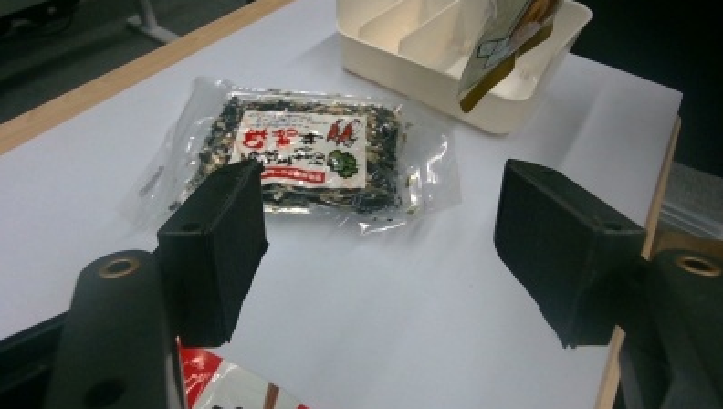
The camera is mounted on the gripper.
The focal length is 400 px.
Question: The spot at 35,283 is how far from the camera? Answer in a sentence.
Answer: Its depth is about 10.9 inches.

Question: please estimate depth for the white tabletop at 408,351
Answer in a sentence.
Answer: I'd say 10.3 inches.

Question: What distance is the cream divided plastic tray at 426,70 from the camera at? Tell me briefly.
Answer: Looks like 15.4 inches.

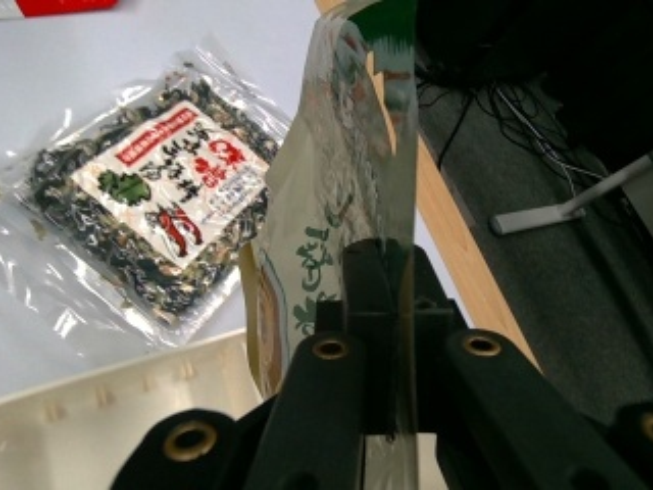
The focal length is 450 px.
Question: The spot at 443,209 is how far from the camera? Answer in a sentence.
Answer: Its depth is about 19.1 inches.

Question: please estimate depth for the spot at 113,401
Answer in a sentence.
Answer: I'd say 10.7 inches.

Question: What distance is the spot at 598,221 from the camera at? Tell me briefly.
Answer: Looks like 70.1 inches.

